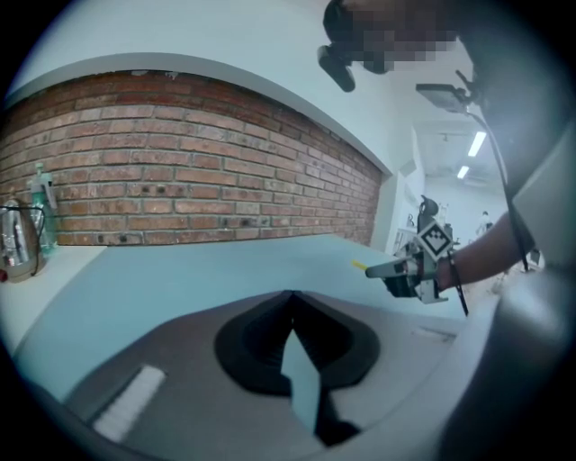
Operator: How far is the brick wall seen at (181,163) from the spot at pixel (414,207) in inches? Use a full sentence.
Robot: Measured point to point, the brick wall seen at (181,163) and the spot at pixel (414,207) are 192.5 inches apart.
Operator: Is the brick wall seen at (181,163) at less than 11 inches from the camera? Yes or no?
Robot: No
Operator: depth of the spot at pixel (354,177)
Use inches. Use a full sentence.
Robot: By my estimate, the spot at pixel (354,177) is 39.9 inches from the camera.
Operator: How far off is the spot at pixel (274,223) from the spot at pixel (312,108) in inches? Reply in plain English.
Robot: Straight-line distance, the spot at pixel (312,108) to the spot at pixel (274,223): 23.1 inches.
